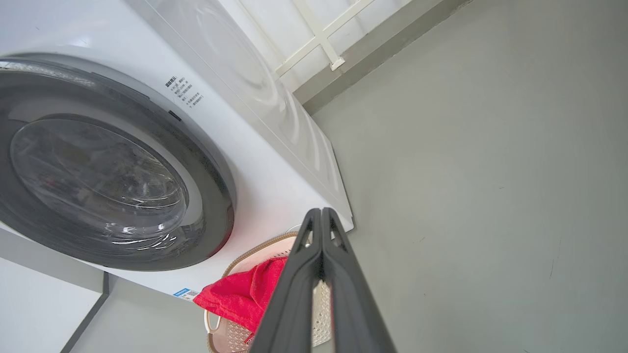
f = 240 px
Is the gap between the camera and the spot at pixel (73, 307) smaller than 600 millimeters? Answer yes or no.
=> no
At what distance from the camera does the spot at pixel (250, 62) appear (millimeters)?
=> 571 millimeters
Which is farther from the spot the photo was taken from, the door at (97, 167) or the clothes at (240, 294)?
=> the clothes
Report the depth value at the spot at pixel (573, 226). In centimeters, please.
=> 36.1 centimeters
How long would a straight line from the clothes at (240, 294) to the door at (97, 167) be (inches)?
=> 15.1 inches
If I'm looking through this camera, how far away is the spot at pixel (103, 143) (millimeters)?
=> 400 millimeters
